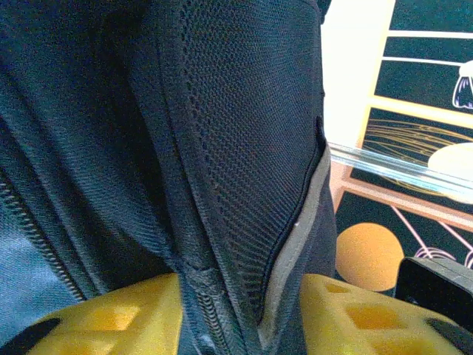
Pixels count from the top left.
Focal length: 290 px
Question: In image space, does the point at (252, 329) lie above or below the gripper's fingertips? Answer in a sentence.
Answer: In the photo, the point at (252, 329) is below the gripper's fingertips.

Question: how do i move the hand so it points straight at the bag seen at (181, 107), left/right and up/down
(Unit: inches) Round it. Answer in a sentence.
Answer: In the wrist camera view, aligning the jaws with the bag takes a move of 1 inch to the left and 2 inches up.

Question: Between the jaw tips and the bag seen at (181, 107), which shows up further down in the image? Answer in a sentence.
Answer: The jaw tips are further down in the image.

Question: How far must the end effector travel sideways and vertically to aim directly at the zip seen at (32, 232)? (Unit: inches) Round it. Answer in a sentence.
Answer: Depth aside, aligning with the zip seen at (32, 232) needs a move of 2 inches to the left and 1 inch up.

